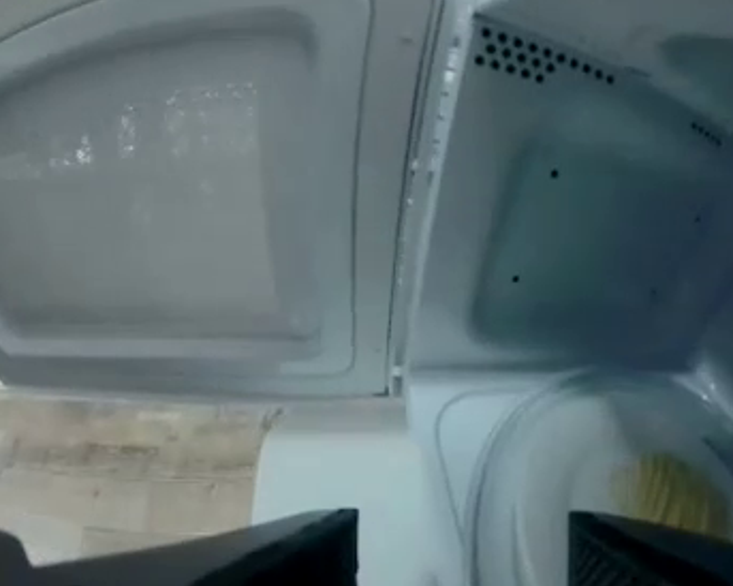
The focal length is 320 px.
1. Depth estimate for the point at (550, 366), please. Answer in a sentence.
In camera coordinates, the point at (550, 366) has a depth of 18.2 centimeters.
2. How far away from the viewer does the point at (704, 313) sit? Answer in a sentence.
The z-distance from the camera to the point at (704, 313) is 17.1 centimeters.
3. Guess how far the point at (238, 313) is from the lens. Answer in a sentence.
The point at (238, 313) has a depth from the camera of 18.3 centimeters.
